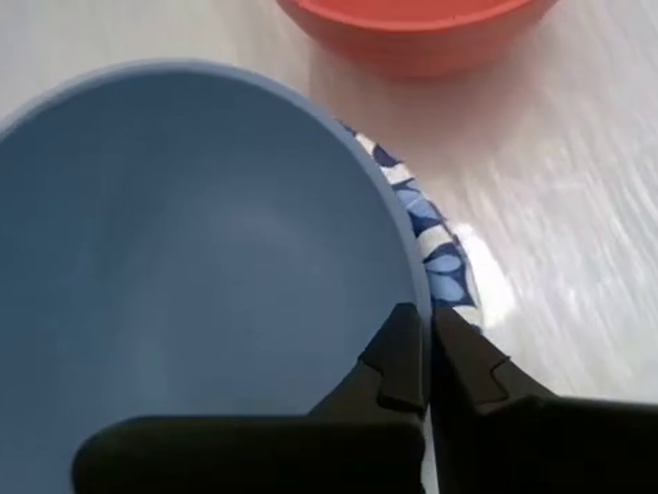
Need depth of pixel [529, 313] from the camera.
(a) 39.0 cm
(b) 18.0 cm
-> (b)
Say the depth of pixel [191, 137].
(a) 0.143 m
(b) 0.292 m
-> (a)
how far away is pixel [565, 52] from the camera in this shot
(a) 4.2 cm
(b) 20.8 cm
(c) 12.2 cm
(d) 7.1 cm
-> (b)
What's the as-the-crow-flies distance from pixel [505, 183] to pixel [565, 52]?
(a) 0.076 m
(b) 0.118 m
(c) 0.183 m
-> (a)
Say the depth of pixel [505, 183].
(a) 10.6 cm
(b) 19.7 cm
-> (b)
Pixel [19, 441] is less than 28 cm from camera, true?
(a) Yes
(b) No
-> (a)
